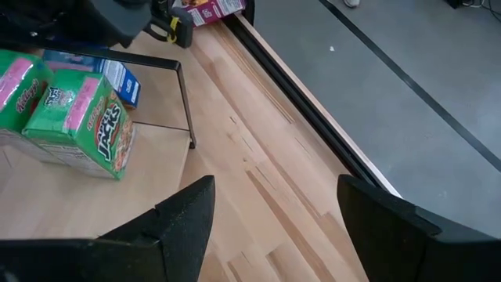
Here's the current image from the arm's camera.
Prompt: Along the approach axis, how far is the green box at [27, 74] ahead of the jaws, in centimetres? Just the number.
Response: 14.3

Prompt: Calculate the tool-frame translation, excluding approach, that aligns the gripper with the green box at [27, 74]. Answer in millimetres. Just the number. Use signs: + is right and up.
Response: -221, 31

